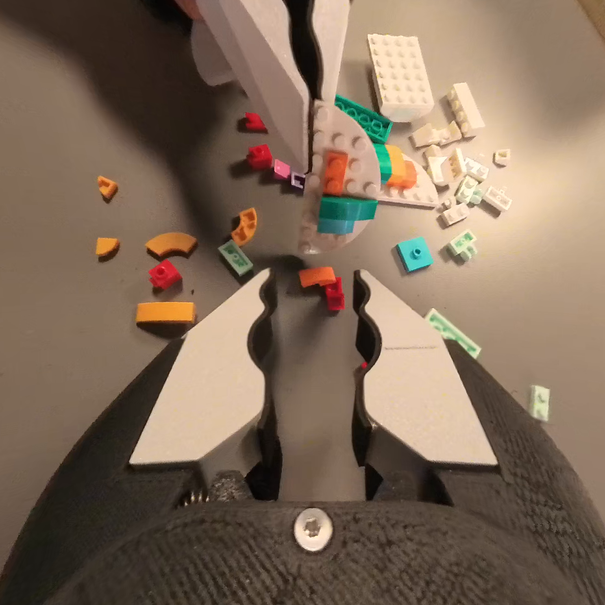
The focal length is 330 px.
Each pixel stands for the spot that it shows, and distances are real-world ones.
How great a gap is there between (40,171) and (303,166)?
0.396ft

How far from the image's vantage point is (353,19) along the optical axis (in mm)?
208

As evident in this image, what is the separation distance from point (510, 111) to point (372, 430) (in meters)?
0.245

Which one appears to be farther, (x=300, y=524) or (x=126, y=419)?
(x=126, y=419)

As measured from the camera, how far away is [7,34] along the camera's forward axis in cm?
16.7

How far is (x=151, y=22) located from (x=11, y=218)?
13.0 centimetres

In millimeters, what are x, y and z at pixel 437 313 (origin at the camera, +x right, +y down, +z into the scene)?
(69, 6, 163)

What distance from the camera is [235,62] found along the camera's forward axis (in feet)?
0.377

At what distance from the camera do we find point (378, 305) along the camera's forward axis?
10.8cm

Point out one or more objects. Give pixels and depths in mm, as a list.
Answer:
- orange brick (334, 173): 130 mm
- plate (348, 142): 126 mm

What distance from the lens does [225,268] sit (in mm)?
157

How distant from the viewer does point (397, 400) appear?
0.075m

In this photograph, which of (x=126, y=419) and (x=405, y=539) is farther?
(x=126, y=419)

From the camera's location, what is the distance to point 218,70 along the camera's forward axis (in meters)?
0.139

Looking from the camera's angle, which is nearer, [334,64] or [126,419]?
[126,419]

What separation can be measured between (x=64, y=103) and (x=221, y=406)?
17.7cm

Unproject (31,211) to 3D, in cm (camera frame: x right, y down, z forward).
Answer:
(-11.7, -4.0, 14.9)

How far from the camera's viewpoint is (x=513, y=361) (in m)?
0.169
